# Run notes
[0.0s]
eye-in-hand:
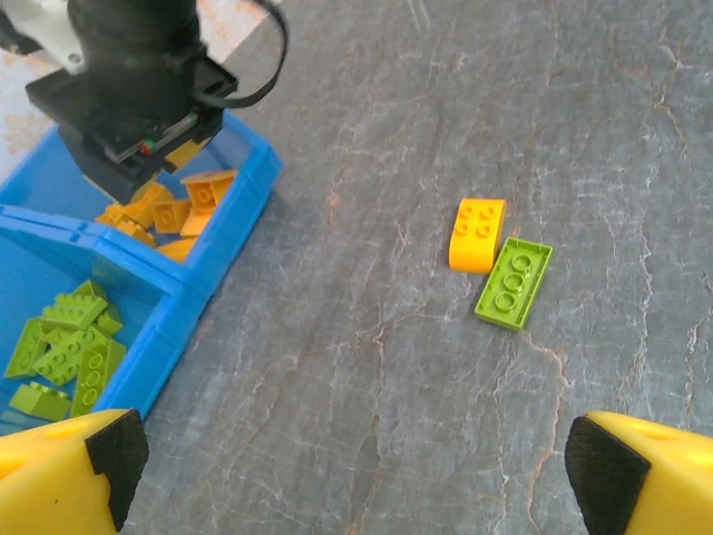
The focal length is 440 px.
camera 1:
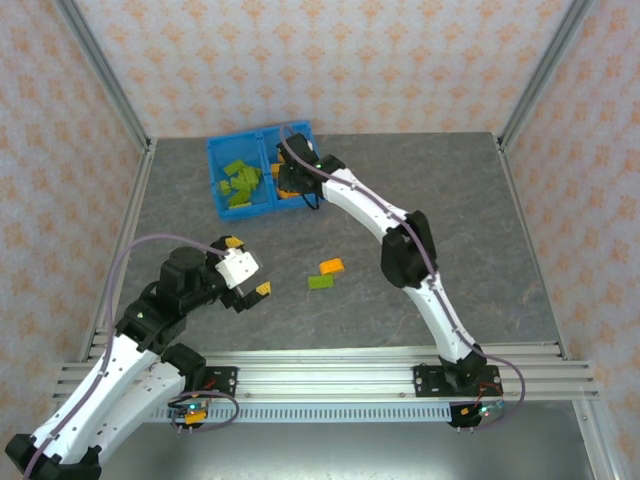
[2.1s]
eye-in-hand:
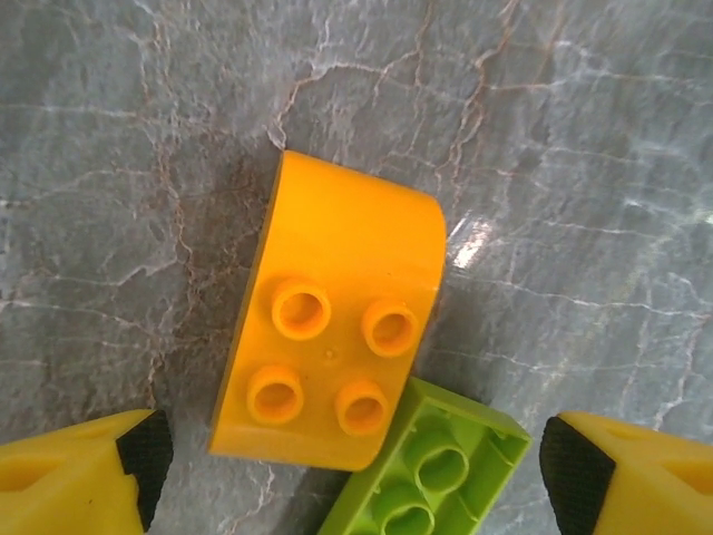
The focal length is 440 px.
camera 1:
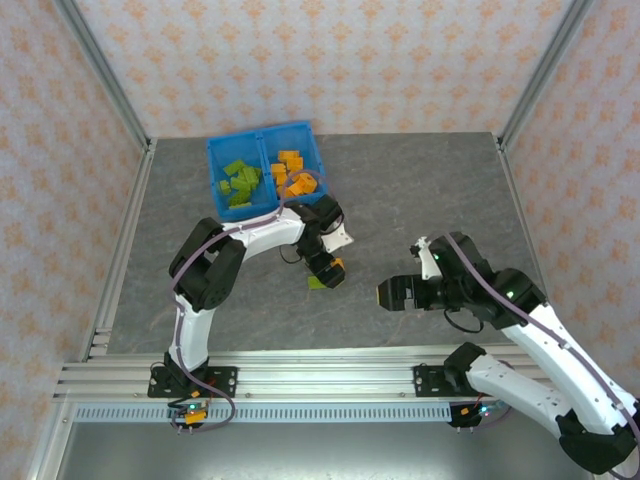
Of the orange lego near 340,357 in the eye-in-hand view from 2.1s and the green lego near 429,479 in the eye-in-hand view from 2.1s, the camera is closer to the orange lego.
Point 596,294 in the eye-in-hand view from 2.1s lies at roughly 11.0cm from the camera.
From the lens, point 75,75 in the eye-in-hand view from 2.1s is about 7.4cm away.
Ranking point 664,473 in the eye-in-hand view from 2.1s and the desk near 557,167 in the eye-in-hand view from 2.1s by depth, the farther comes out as the desk near 557,167 in the eye-in-hand view from 2.1s.
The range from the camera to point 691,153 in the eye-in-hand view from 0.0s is 31.5cm.
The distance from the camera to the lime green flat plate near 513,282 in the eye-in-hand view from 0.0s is 30.3cm.
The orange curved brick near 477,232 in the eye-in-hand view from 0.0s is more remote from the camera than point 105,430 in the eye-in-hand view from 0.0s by 24.1cm.
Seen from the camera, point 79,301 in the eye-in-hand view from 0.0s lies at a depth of 40.5cm.
